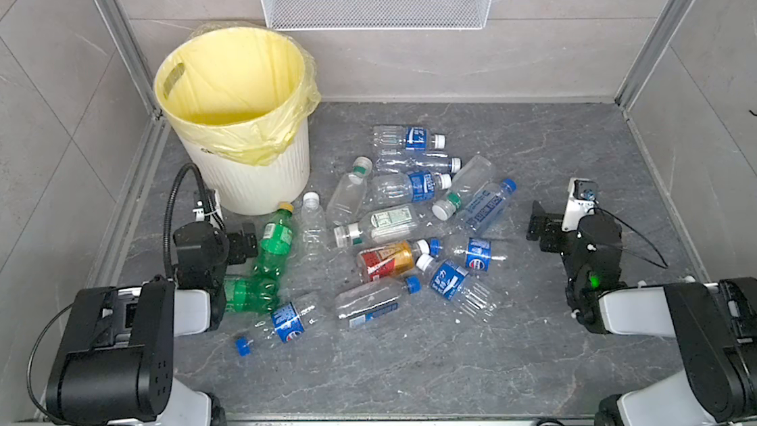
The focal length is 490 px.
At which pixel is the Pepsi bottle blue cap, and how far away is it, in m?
(287, 322), 0.827 m
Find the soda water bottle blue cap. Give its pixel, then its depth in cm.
(490, 201), 98.2 cm
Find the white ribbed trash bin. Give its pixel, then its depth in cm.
(234, 184), 92.5 cm
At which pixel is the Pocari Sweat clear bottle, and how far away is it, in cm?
(397, 187), 105.4 cm
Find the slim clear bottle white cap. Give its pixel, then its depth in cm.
(315, 248), 97.3 cm
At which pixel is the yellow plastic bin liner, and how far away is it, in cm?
(245, 92), 103.3 cm
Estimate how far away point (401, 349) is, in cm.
85.2
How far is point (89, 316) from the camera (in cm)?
48.4
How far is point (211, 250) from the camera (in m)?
0.75
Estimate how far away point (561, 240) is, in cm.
83.6
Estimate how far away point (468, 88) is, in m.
1.24
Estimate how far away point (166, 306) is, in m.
0.50
